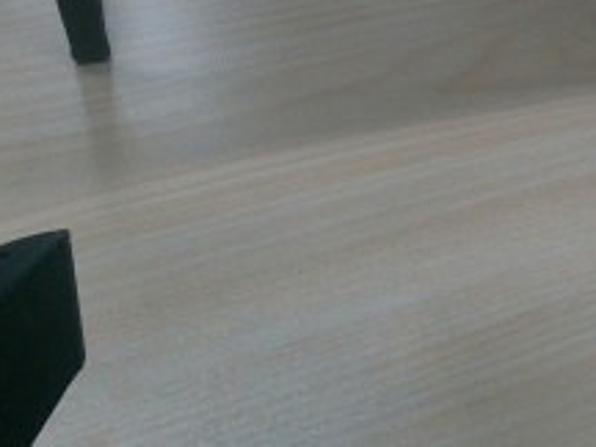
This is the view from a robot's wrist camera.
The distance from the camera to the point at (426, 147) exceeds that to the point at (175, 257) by three centimetres.
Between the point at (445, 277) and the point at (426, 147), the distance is five centimetres.
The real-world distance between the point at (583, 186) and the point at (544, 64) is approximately six centimetres.
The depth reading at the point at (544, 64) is twenty-three centimetres.
